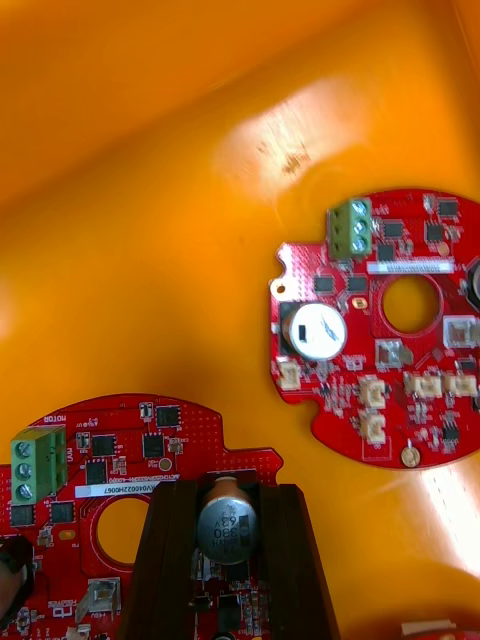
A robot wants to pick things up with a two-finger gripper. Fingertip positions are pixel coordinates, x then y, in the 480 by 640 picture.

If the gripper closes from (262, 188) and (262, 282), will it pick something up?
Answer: No

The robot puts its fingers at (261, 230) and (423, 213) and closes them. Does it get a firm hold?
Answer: Yes

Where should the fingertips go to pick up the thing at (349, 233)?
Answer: [[297, 233], [395, 233]]

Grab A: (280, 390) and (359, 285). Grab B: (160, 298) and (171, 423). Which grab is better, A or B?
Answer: A

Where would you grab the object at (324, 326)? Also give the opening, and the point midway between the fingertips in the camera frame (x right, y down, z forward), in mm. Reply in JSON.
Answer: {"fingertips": [[247, 330], [368, 327]], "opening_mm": 38, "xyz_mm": [24, 6, 121]}

